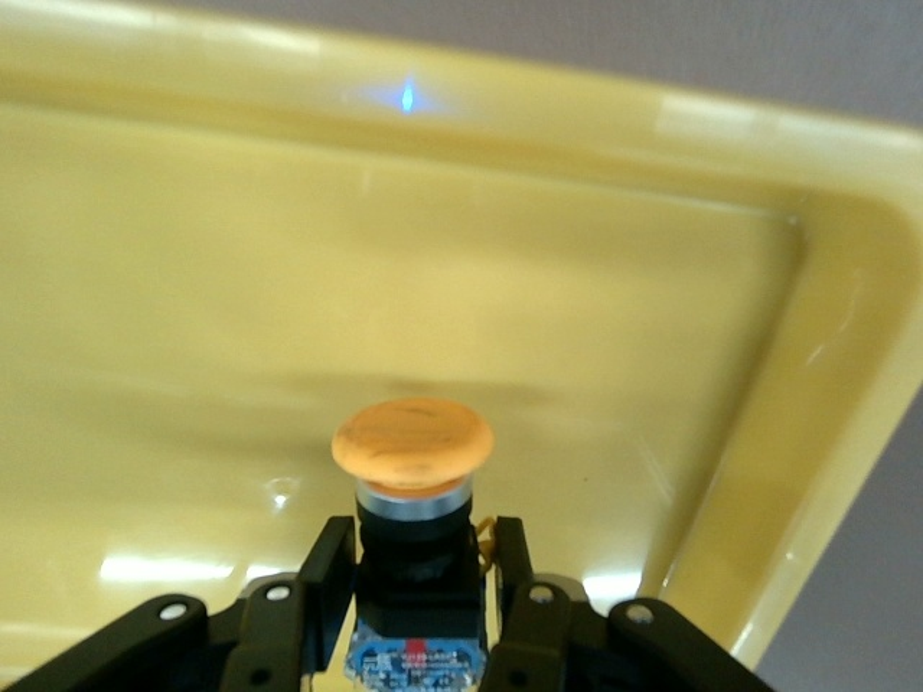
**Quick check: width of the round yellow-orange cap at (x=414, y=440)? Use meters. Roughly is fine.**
roughly 0.04 meters

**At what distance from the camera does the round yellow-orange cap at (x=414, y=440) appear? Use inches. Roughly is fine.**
roughly 6 inches

